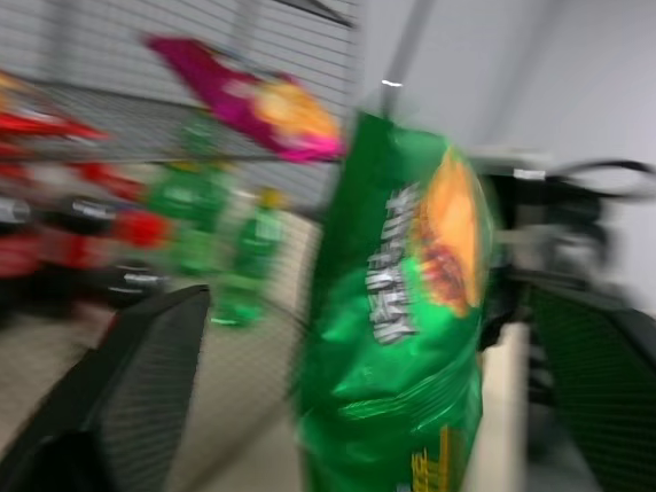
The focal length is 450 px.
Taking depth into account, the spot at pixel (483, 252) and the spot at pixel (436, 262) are 1.1 inches apart.
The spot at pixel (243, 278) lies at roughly 18.0 inches from the camera.
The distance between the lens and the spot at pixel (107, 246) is 15.0 inches.
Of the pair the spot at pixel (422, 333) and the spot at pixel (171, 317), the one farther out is the spot at pixel (422, 333).
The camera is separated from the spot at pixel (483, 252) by 5.9 inches.
